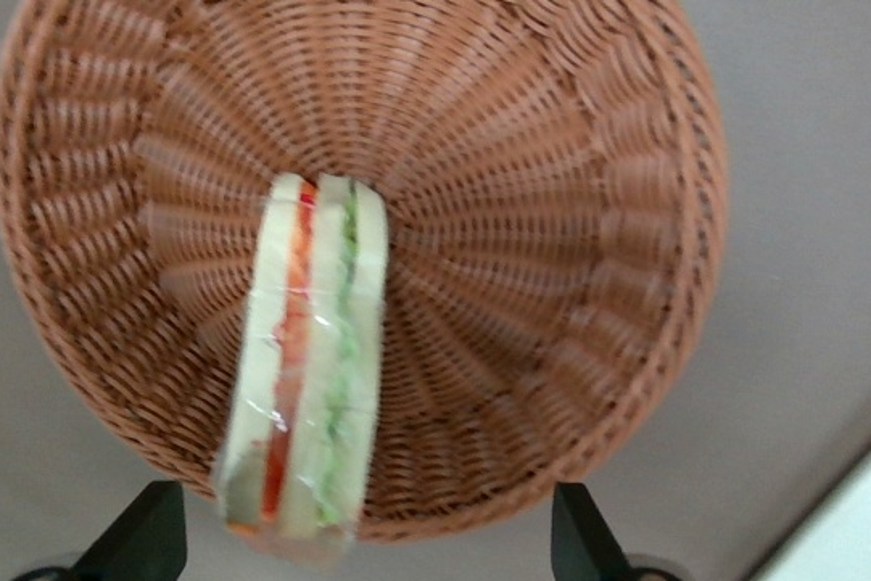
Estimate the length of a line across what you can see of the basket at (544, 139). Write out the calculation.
Physical size ≈ 29.4 cm
Opposite edges: (0, 227), (723, 227)
Size in the image = 723 - 0 = 723 px
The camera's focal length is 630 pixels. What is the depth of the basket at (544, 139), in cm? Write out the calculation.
Depth = focal length × physical size / size in the image = 630 × 29.4 / 723 = 25.6 cm
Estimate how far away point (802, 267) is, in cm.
27.8
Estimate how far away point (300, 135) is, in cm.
27.9
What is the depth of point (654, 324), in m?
0.251
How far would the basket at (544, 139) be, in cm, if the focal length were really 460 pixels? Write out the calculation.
Depth = focal length × physical size / size in the image = 460 × 29.4 / 723 = 18.7 cm
